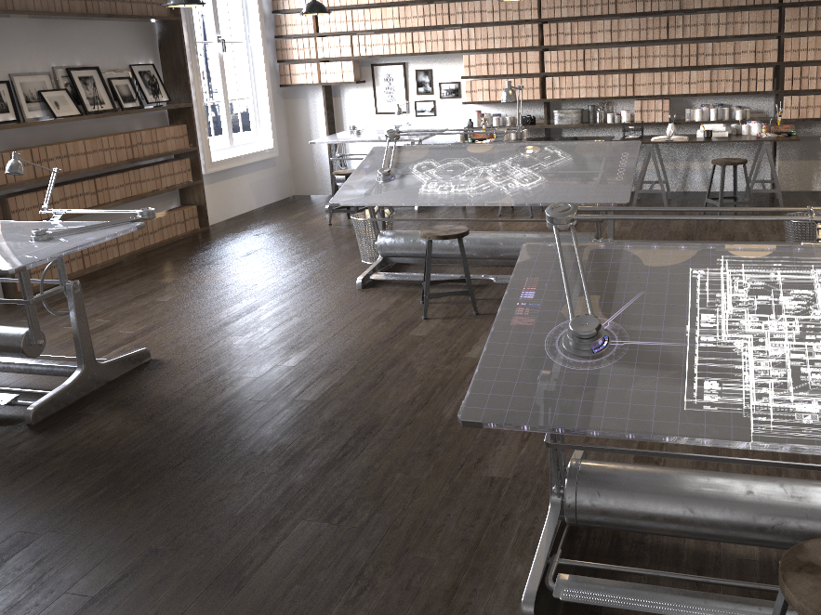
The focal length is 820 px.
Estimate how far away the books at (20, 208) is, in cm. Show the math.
Opposite edges: (8, 204), (36, 204)
Real span ~ 21.5 cm
Span in the image = 36 - 8 = 28 px
Depth = focal length * real span / span in the image = 820 * 21.5 / 28 = 629.6 cm
